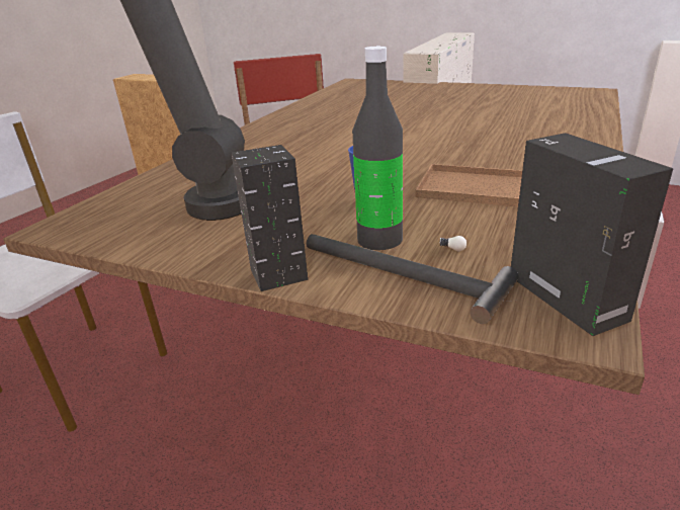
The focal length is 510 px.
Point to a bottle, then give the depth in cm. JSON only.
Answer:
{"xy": [377, 160], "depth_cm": 74.8}

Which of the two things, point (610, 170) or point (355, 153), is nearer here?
point (610, 170)

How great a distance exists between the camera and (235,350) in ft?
6.194

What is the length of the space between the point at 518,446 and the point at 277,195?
114.4 cm

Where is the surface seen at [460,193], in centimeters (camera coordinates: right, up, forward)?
(23.0, 11.7, 96.2)

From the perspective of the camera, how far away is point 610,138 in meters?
1.258

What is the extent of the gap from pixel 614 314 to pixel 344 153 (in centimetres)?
80.4

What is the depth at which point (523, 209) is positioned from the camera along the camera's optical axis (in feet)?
2.186

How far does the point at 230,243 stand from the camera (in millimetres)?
874

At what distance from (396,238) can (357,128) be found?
18.8 centimetres

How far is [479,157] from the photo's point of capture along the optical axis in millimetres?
1185

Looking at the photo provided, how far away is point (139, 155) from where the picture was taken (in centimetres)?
267.3

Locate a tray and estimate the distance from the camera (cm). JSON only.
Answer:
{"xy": [471, 184], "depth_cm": 103.4}

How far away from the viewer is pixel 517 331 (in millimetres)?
621

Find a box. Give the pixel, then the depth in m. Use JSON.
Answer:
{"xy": [586, 228], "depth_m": 0.572}

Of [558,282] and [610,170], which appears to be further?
[558,282]

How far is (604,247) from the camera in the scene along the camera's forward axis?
554 millimetres

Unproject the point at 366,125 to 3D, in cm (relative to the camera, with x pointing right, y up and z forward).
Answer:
(3.9, 18.6, 73.4)

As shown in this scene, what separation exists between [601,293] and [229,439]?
125.0 centimetres

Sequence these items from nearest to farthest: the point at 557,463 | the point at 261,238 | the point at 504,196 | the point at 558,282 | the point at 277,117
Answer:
the point at 558,282 → the point at 261,238 → the point at 504,196 → the point at 557,463 → the point at 277,117
